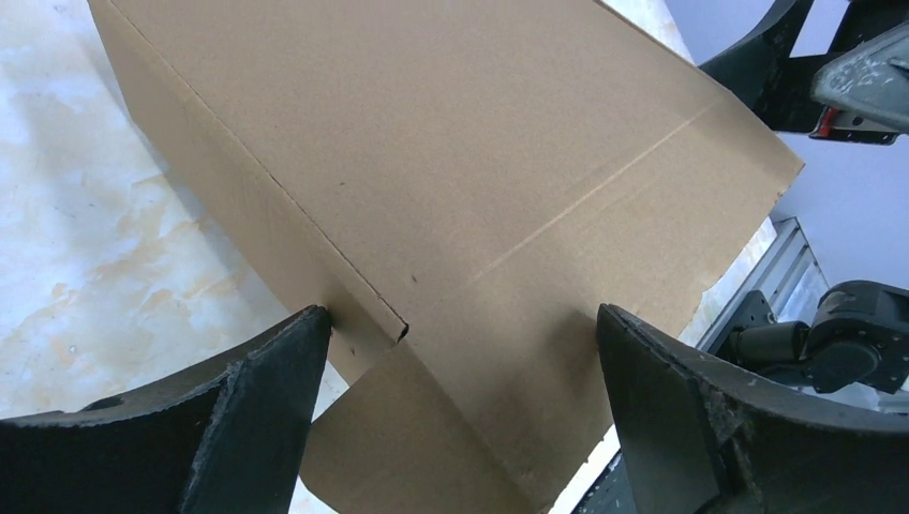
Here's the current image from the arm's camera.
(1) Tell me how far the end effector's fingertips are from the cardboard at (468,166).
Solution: 0.055 metres
